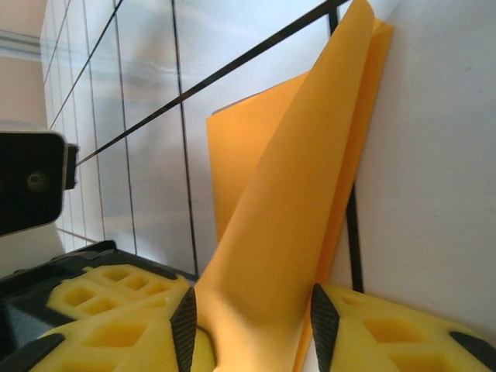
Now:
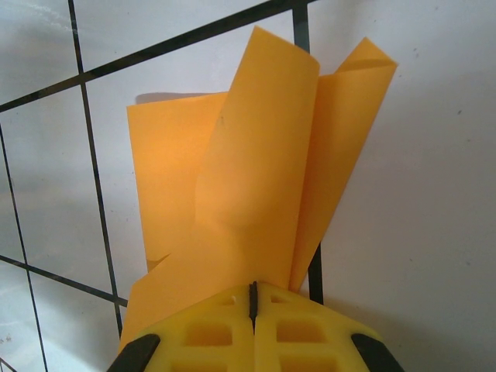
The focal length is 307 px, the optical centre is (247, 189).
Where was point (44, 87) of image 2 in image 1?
[157, 109]
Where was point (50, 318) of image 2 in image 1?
hidden
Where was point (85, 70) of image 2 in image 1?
[183, 92]
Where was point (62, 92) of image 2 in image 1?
[168, 111]
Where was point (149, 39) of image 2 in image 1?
[223, 62]
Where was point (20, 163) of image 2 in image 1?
[139, 169]
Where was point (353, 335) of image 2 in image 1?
on the gripper
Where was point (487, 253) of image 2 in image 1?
out of view
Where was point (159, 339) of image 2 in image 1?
on the gripper
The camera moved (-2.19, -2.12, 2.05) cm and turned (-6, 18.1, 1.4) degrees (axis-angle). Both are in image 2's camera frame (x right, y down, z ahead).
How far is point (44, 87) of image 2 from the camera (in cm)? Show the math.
Same point in image 1: (157, 109)
Lens distortion: small
Without the rotation = (157, 109) rotated by (6, -18.1, -1.4) degrees = (27, 60)
Shift in y = 60 - 87 = -27 px
Pixels from centre = 60 - 189 = -129 px
Depth = (focal length * move down - pixels from centre * move ahead) / shift = (307 * (-2.12) - (-129) * 2.05) / (-27) = (-650.84 - (-264.45)) / (-27) = -386.39 / (-27) = 14.3 cm
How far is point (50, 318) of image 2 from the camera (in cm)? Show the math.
Same point in image 1: hidden, so can't triangulate
Depth by eye ≈ 19.0 cm
